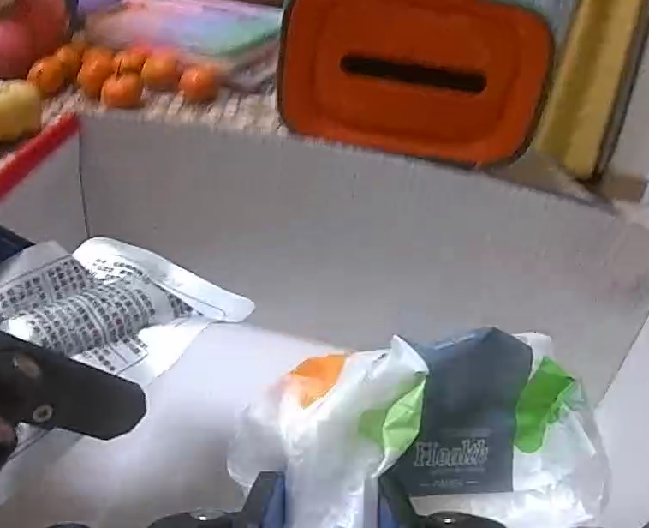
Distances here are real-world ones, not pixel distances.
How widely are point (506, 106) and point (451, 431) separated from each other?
0.337 m

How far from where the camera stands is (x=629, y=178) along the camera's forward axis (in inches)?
58.87

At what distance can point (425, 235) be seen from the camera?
0.268 m

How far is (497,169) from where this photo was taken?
45.2 cm

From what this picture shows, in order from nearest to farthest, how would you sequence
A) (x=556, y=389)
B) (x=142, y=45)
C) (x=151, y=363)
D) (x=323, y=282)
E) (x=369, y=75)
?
(x=556, y=389)
(x=151, y=363)
(x=323, y=282)
(x=369, y=75)
(x=142, y=45)

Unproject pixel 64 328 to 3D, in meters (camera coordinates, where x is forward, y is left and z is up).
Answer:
(0.170, 0.074, -0.017)

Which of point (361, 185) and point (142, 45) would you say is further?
point (142, 45)

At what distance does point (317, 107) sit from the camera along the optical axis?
0.434 meters

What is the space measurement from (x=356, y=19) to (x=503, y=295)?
0.721 feet

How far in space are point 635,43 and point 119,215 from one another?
1.425 metres

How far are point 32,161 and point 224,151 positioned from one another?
81 mm

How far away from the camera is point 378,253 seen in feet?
0.913

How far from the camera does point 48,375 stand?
0.427 feet

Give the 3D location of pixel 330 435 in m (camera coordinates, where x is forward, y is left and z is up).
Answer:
(0.133, -0.001, -0.037)

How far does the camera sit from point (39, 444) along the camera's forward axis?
0.399 feet

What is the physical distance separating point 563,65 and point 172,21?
1100 mm

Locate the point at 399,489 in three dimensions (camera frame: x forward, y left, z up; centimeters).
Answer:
(12.0, -1.5, -4.4)

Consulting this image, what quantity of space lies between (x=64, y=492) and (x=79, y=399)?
0.343ft

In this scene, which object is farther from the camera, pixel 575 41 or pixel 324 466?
pixel 575 41

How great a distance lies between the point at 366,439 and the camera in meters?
0.133

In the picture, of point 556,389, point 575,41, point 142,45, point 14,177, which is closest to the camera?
point 556,389

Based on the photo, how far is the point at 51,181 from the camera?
10.22 inches

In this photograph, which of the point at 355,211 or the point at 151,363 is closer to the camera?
the point at 151,363
